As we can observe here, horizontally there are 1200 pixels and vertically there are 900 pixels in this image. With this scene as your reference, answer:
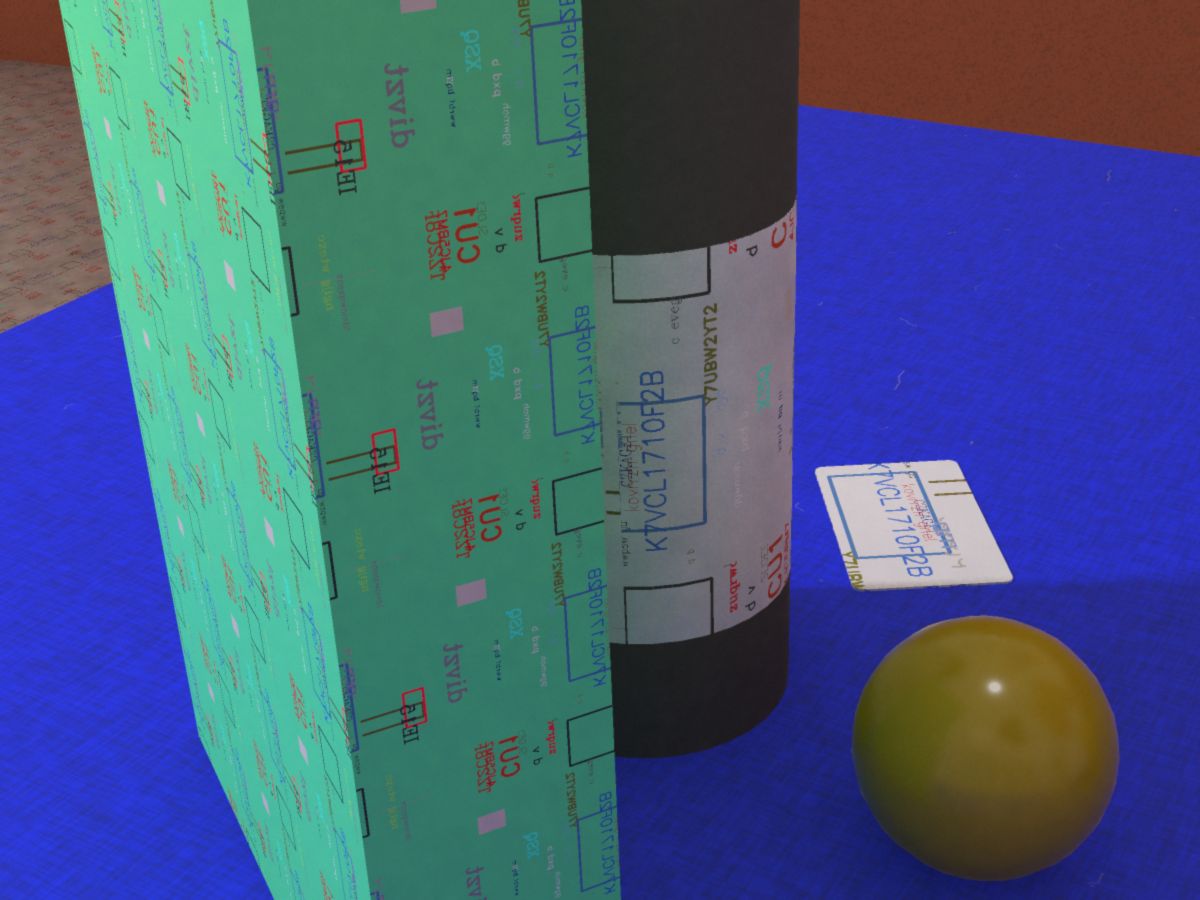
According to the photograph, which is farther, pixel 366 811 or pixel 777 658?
pixel 777 658

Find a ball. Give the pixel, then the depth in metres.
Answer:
[985,748], 0.392 metres

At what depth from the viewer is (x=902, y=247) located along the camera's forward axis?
0.83 meters

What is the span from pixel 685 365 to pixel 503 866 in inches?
5.84

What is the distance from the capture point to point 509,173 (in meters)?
0.26

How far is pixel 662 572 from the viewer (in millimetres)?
449

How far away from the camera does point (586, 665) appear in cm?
31.1

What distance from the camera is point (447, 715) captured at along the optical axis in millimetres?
301

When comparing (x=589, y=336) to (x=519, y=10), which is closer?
(x=519, y=10)

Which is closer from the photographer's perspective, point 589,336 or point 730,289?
point 589,336

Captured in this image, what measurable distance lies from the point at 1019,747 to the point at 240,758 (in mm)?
195

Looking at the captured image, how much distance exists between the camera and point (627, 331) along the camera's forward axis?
0.41 m

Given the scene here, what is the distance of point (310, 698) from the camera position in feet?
1.04

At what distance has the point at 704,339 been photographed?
0.42 m

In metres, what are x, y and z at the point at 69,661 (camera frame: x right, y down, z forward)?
(-0.171, 0.068, 0.533)

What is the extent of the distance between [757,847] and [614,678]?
6.1 centimetres

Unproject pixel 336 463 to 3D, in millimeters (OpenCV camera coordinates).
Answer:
(-43, 2, 269)

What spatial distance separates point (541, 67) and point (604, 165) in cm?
13.9
